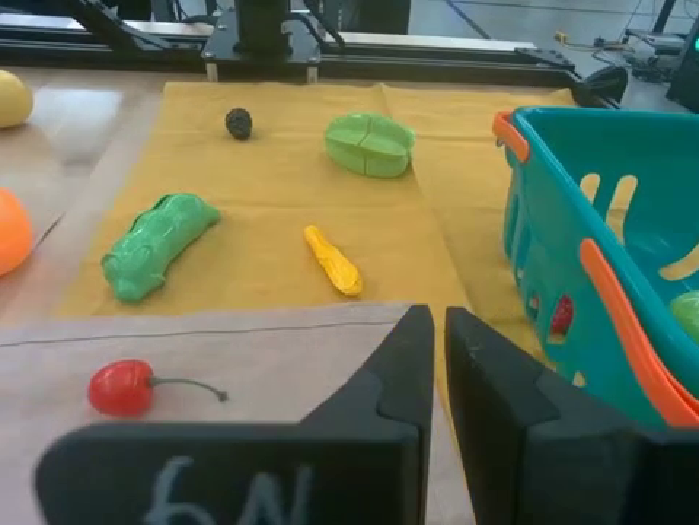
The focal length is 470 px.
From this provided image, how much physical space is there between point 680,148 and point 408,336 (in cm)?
28.7

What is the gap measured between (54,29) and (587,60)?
361.3cm

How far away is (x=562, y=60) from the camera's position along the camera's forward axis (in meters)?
0.576

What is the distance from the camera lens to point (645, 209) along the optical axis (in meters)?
0.306

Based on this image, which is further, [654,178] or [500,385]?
[654,178]

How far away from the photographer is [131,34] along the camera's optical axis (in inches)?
20.23

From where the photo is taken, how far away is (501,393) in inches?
2.66

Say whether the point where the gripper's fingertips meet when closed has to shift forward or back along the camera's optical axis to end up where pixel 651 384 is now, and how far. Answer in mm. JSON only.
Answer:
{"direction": "forward", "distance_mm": 22}

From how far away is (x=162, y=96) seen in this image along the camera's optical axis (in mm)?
473

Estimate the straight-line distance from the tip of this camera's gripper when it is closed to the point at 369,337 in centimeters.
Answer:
14.5

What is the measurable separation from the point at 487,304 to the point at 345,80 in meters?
0.355

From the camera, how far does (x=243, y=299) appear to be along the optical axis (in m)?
0.271

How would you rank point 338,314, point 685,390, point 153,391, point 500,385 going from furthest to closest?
1. point 338,314
2. point 153,391
3. point 685,390
4. point 500,385

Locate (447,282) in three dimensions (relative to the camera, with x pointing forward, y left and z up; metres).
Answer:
(0.285, -0.060, -0.012)

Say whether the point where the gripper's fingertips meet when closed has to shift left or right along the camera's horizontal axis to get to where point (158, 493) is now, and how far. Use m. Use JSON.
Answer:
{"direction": "left", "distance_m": 0.035}

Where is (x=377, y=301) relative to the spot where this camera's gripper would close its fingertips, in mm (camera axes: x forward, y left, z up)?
(164, 4, -4)

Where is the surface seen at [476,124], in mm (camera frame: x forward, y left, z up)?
(455, -125, 135)

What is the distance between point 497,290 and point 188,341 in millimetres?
175

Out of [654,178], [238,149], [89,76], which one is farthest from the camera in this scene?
[89,76]

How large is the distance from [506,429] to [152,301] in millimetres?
239

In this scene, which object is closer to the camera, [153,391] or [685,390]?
[685,390]

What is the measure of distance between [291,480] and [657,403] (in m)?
0.134

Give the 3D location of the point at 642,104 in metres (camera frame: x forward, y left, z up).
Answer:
(2.794, -1.837, 0.991)

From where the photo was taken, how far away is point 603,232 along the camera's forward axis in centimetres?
16.2

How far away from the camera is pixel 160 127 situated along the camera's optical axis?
0.423 metres

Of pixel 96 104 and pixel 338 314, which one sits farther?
pixel 96 104

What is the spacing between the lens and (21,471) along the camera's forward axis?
19.7 cm
